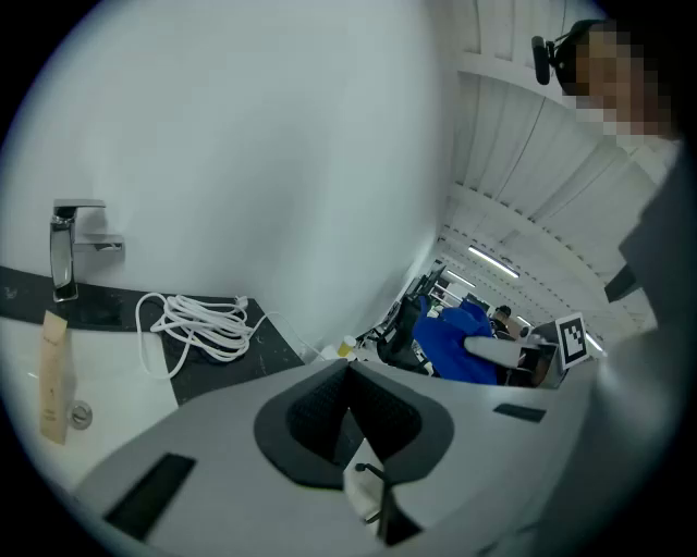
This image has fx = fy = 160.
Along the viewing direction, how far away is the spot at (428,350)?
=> 0.21 m from the camera.
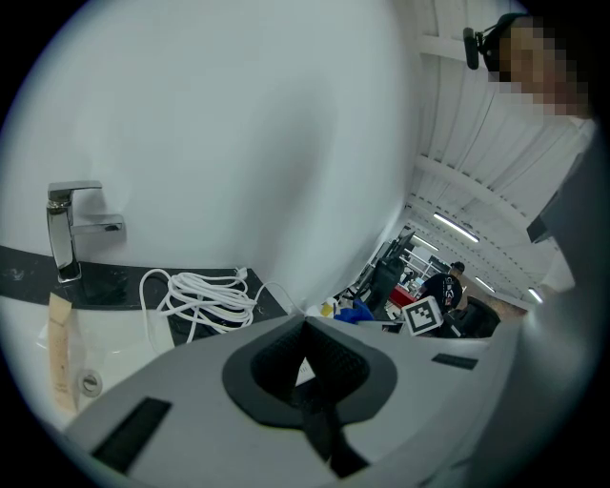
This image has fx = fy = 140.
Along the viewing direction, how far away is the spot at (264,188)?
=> 0.41 m from the camera.
